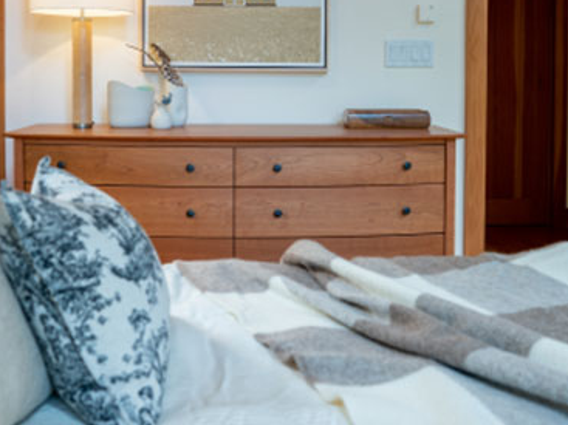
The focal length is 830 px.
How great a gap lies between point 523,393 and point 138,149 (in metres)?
2.04

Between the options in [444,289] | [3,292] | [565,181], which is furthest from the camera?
[565,181]

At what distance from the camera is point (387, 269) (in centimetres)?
171

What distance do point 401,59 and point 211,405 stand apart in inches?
101

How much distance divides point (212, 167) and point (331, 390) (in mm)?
1842

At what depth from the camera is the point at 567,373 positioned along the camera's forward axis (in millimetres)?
1050

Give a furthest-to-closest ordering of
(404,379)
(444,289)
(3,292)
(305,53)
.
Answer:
(305,53) → (444,289) → (404,379) → (3,292)

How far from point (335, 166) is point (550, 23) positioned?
9.68 feet

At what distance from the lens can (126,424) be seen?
0.93m

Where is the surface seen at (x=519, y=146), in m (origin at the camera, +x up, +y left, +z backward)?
(0.43, -1.49, -5.33)

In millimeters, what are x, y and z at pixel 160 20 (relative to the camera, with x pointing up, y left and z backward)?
(777, 502, -3306)

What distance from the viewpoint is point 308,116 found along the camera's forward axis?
134 inches

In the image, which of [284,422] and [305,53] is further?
[305,53]

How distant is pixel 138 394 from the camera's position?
94cm

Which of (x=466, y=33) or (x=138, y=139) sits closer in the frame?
(x=138, y=139)

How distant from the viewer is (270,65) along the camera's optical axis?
335 centimetres

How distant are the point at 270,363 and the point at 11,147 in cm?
249

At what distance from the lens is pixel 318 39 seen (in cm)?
335

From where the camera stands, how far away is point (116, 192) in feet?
9.35

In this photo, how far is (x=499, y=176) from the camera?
5337 millimetres

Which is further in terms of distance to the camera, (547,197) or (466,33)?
(547,197)

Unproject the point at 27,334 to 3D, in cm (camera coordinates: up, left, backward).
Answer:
(-14, 29, -92)

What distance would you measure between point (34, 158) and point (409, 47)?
156cm
